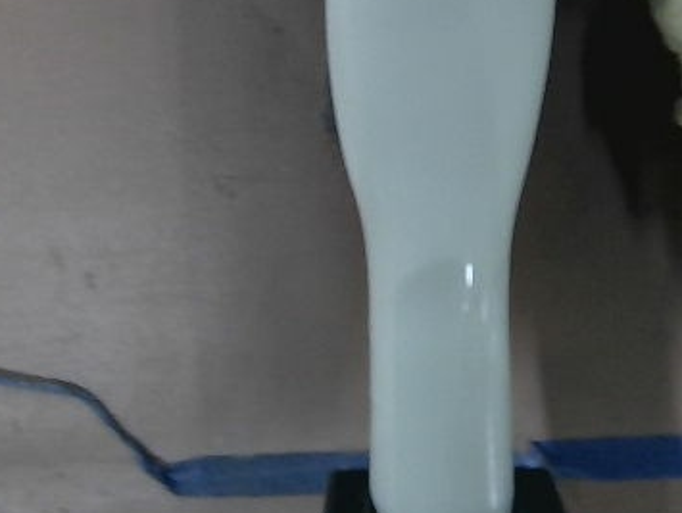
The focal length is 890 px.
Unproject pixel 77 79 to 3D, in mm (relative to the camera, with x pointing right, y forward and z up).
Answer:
(-60, 206, 41)

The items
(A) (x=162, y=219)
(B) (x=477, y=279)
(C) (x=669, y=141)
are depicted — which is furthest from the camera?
(A) (x=162, y=219)

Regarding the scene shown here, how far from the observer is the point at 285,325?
0.677 ft

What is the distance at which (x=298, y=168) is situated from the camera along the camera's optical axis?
20.0 centimetres

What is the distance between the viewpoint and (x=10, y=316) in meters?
0.217

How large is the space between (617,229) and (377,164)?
79 mm

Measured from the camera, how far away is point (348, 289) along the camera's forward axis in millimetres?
202

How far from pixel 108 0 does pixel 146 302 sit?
7.0cm

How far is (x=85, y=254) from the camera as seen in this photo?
212 millimetres

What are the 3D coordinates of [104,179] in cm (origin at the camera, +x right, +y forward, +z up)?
(-5.5, 20.8, 1.8)

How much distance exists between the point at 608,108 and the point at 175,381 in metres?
0.116

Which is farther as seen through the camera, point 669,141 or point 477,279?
point 669,141

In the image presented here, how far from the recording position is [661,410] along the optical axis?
19.5 cm

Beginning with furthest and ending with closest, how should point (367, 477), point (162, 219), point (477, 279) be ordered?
point (162, 219) > point (367, 477) > point (477, 279)

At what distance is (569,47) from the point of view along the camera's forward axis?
0.187m

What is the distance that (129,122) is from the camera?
0.674 ft

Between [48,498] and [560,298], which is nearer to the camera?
[560,298]

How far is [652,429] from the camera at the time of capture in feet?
0.642

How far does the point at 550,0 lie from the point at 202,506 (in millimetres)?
144

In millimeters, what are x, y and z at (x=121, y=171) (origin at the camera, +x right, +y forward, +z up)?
(-50, 207, 20)

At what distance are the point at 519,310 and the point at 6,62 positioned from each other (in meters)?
0.131

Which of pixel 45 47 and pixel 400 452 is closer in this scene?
pixel 400 452

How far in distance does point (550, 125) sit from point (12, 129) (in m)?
0.124
